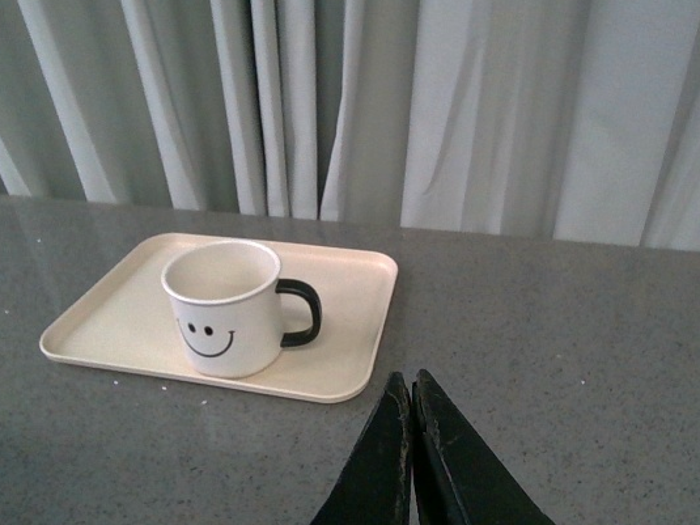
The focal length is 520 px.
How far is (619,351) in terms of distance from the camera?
0.461 metres

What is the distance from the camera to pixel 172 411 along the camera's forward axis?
1.364 ft

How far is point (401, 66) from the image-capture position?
0.582m

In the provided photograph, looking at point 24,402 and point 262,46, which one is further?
point 262,46

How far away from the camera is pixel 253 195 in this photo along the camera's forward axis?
0.691 meters

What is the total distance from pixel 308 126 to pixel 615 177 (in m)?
0.354

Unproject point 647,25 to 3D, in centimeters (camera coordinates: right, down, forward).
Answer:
(27.7, -22.1, 47.4)

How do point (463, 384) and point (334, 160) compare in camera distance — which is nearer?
point (463, 384)

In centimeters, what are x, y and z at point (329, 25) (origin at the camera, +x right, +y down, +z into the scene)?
(-2.2, -25.6, 56.4)

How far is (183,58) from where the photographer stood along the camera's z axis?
63.2 centimetres

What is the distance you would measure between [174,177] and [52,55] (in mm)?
194

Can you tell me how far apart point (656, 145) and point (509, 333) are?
0.838ft

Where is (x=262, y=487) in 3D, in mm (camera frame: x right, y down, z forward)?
(-60, 154, 354)

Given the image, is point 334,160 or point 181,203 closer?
point 334,160

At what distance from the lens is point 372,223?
0.697 metres

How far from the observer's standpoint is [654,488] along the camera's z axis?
0.342 meters

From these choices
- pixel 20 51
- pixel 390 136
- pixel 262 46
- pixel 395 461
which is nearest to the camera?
pixel 395 461

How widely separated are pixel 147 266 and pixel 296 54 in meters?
0.290

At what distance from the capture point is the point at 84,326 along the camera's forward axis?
0.507 m

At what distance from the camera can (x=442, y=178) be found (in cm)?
61.6

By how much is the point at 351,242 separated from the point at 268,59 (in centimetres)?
22.8

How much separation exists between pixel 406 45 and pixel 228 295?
1.084 feet

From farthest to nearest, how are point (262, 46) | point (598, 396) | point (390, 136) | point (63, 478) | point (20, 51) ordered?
point (20, 51), point (390, 136), point (262, 46), point (598, 396), point (63, 478)
